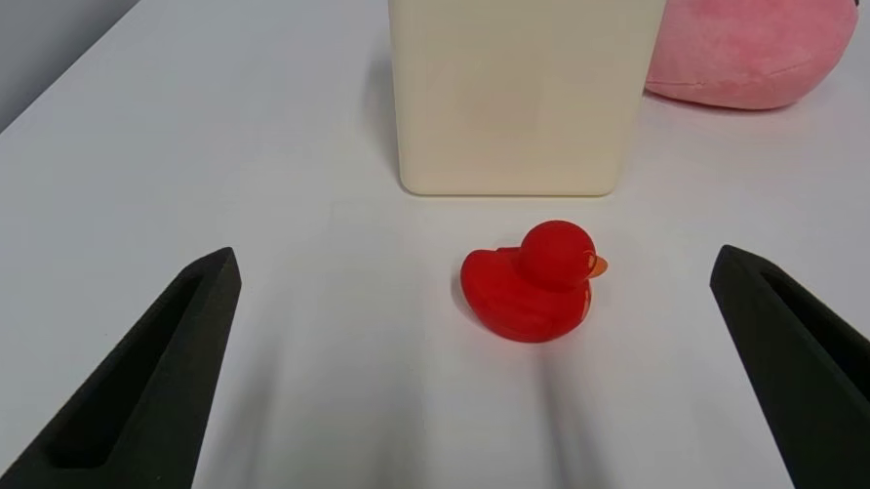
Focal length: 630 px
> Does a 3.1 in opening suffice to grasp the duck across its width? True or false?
true
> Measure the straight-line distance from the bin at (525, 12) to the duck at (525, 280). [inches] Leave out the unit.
4.2
